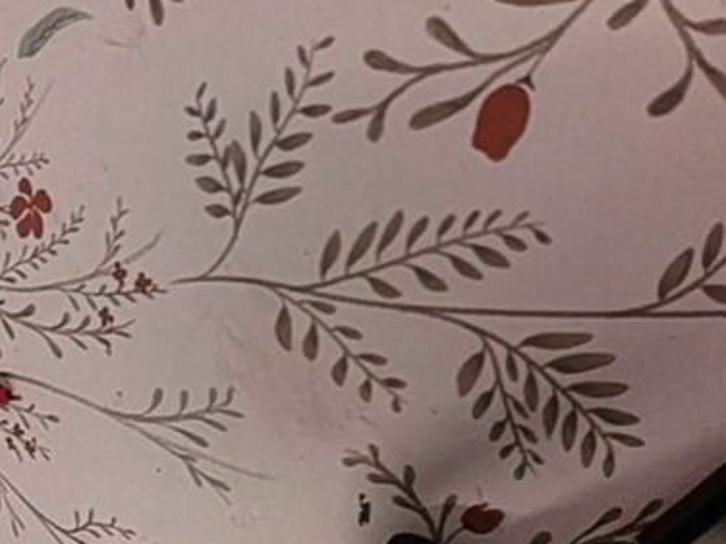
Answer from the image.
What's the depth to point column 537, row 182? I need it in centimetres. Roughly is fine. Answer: The depth is 9 centimetres.
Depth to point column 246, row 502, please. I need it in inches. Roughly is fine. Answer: Somewhere near 5 inches.
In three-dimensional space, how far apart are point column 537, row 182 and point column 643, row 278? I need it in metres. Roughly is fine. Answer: About 0.02 metres.
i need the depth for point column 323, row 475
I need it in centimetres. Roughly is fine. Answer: About 11 centimetres from the camera.
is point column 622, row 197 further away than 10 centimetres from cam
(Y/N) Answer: N.
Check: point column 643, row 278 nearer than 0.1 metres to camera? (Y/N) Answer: Y.
